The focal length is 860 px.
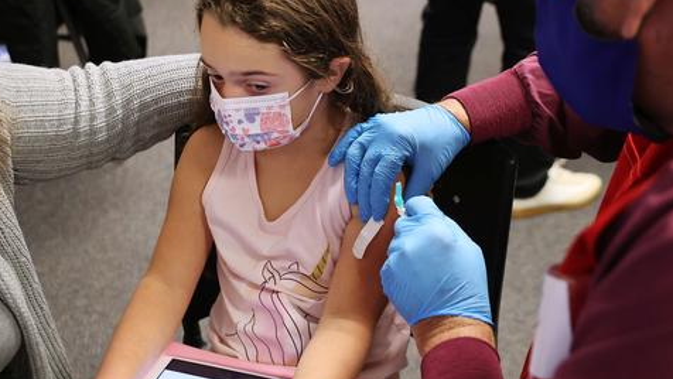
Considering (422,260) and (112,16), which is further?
(112,16)

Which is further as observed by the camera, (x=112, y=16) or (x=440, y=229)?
(x=112, y=16)

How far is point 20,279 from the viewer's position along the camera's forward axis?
1.24 meters

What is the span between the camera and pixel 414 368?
215cm

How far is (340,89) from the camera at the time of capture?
4.31 feet

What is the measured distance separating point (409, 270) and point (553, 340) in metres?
0.36

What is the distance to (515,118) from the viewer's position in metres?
1.21

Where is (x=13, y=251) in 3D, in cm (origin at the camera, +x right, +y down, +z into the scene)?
(-47, 9, 122)

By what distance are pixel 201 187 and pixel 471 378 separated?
2.02 feet

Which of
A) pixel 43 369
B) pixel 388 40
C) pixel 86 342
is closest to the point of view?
pixel 43 369

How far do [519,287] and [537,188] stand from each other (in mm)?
394

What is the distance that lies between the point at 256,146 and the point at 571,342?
704mm

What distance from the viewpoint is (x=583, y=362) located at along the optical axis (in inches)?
24.2

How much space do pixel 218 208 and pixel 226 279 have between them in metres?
0.12

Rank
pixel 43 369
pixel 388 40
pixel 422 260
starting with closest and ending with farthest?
pixel 422 260
pixel 43 369
pixel 388 40

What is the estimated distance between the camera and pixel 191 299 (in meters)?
1.43

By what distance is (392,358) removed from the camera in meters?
1.33

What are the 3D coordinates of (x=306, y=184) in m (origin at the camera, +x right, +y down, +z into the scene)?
(-0.05, -0.01, 1.33)

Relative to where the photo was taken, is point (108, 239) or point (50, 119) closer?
point (50, 119)

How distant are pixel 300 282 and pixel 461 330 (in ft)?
1.25

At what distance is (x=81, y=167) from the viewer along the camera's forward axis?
1.36m

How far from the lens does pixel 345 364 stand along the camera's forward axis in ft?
3.95

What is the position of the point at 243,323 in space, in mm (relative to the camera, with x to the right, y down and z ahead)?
(-145, 209, 1340)
